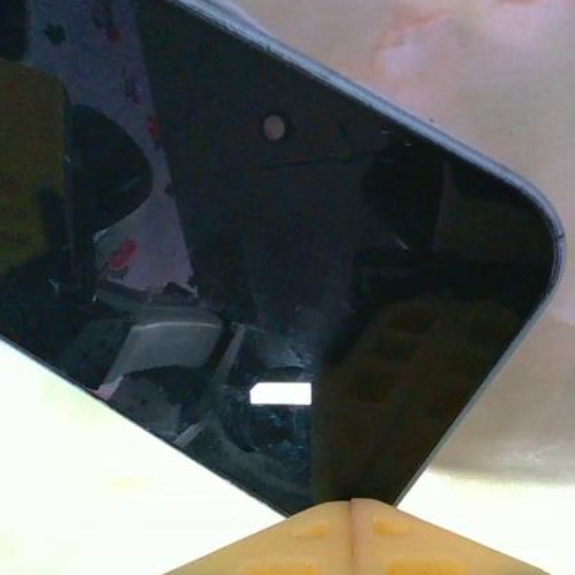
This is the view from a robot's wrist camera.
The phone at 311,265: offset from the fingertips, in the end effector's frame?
0.007 m left, 0.043 m up and 0.016 m forward
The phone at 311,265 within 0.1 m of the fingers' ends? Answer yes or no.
Yes
